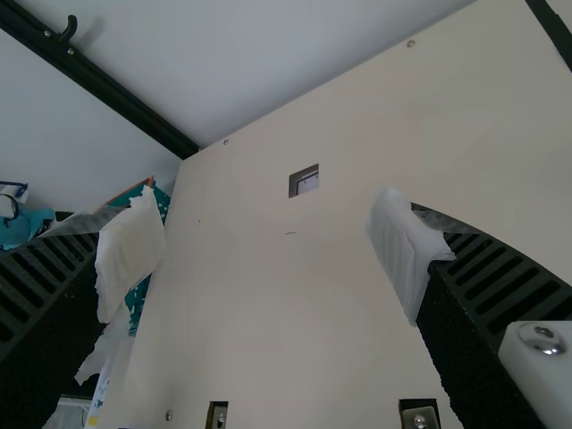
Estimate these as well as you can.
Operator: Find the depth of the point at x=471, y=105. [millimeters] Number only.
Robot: 480
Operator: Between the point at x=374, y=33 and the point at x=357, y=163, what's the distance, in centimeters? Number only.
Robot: 28.0
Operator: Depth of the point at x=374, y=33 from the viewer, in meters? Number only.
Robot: 0.654
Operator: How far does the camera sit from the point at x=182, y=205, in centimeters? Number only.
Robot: 81.6
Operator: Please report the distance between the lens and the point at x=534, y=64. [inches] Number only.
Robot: 17.8
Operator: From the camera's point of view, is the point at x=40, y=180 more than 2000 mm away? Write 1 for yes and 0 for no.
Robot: 0
